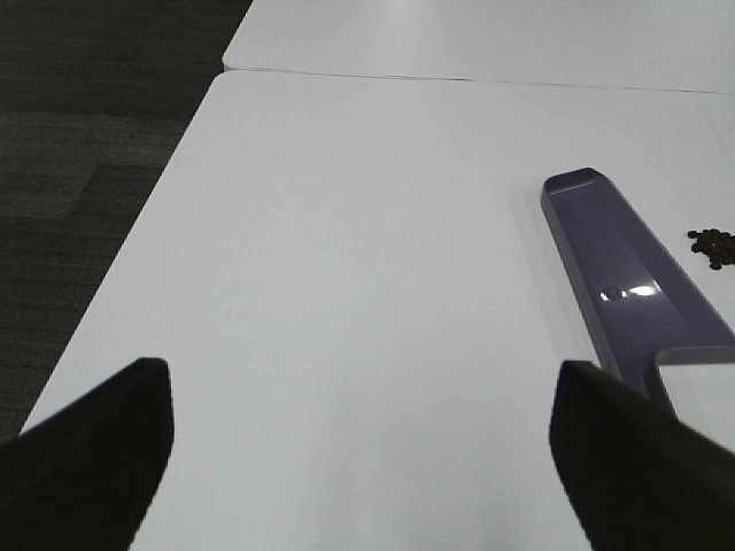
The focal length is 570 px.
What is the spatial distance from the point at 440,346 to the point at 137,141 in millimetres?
1594

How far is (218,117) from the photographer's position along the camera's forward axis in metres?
0.609

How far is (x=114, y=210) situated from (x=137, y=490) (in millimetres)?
1628

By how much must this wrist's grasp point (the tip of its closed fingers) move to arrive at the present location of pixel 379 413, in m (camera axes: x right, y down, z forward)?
(0.010, 0.084, 0.280)

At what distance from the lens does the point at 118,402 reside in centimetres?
9.5

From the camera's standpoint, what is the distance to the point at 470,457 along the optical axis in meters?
0.381

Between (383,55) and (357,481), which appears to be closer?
(357,481)

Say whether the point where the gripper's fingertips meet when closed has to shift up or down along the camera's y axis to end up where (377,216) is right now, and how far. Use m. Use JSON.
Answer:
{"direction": "up", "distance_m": 0.063}

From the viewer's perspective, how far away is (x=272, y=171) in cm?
55.4

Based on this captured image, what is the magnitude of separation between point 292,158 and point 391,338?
22.4 cm

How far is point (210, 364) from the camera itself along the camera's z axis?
0.428 metres

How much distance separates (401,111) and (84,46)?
6.427 feet

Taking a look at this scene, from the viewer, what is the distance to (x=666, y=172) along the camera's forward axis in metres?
0.540

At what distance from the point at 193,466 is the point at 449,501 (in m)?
0.170

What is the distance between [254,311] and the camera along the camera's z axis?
456 mm

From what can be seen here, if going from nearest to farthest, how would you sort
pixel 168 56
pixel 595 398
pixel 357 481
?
pixel 595 398 < pixel 357 481 < pixel 168 56

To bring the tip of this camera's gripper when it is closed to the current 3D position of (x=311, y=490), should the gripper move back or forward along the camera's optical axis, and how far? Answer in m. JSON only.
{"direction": "forward", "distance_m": 0.249}

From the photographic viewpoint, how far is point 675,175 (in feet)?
1.765

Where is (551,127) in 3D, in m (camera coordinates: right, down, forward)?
(0.191, -0.126, 0.584)

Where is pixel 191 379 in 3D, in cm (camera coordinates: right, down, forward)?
(-12.9, 9.5, 42.1)

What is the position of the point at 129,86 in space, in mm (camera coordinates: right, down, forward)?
(-809, -561, 1958)

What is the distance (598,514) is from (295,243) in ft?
1.344

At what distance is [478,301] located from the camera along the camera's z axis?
45.5cm

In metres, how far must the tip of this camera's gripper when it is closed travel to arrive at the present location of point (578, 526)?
0.291

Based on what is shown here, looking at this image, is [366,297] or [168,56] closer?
[366,297]

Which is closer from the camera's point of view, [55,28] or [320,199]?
[320,199]

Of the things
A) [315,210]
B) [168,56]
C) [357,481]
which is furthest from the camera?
[168,56]
